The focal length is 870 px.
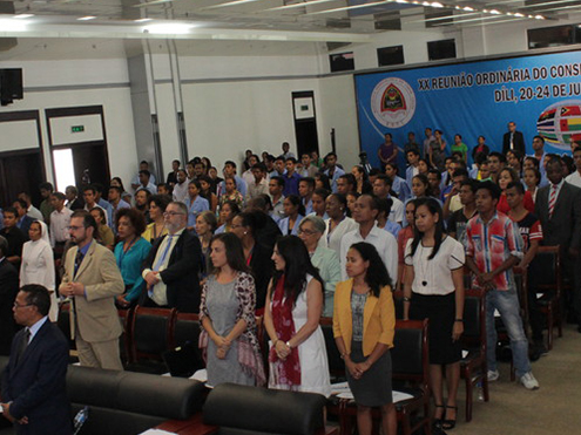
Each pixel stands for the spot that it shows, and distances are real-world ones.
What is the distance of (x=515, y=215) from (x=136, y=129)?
33.2ft

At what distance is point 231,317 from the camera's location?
16.7 ft

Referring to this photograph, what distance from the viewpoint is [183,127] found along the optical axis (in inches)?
634

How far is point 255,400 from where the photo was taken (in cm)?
453

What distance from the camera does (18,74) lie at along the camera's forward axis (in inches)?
527

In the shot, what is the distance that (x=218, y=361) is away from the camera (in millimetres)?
5144

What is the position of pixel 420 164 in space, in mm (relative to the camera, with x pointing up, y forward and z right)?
(694, 11424, 1710)

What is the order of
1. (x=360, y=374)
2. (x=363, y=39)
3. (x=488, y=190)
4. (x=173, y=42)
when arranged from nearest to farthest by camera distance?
(x=360, y=374) < (x=488, y=190) < (x=173, y=42) < (x=363, y=39)

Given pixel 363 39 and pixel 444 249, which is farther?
pixel 363 39

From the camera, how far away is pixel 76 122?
1483cm

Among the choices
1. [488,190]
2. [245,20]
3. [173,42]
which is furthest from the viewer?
[173,42]

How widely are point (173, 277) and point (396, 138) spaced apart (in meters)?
14.3

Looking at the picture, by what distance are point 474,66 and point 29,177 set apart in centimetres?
967

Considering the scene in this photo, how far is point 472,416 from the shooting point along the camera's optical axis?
5.82m

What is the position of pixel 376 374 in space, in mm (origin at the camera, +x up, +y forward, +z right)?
(-861, 4768, 469)

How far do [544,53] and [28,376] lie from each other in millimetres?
15345

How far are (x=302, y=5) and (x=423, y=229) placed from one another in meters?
5.93

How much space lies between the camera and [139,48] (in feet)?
48.7

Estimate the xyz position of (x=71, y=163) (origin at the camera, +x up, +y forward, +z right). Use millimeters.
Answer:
(923, 14813, -3754)

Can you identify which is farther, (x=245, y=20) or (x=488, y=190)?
(x=245, y=20)

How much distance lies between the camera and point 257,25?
42.7 ft

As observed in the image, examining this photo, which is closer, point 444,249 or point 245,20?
point 444,249

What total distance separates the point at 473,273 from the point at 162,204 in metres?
2.92
